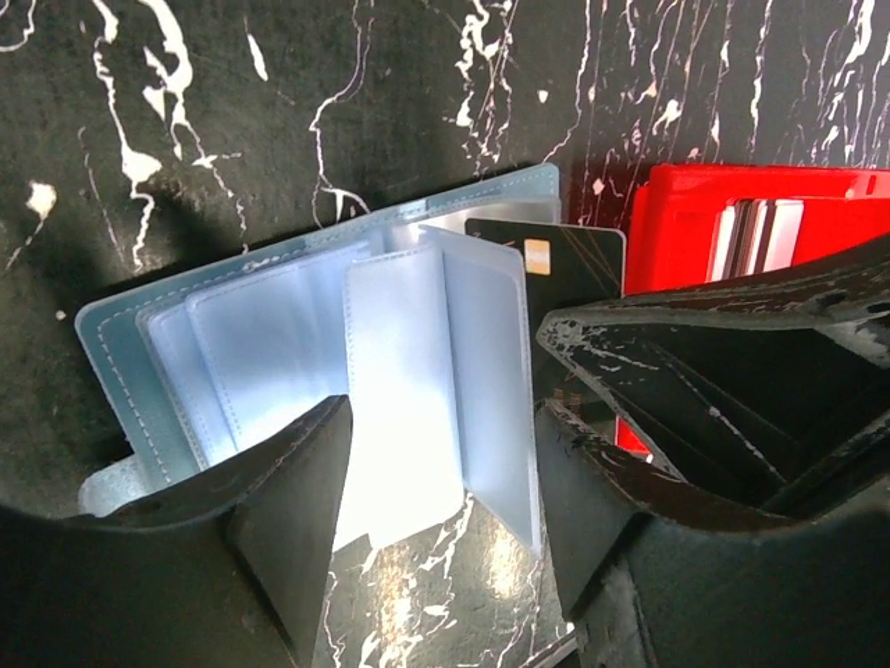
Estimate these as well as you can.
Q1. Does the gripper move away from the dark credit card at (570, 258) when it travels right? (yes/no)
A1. No.

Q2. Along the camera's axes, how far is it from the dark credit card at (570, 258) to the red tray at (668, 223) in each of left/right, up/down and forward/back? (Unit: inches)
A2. right by 1.8; up by 0.8; forward by 1.7

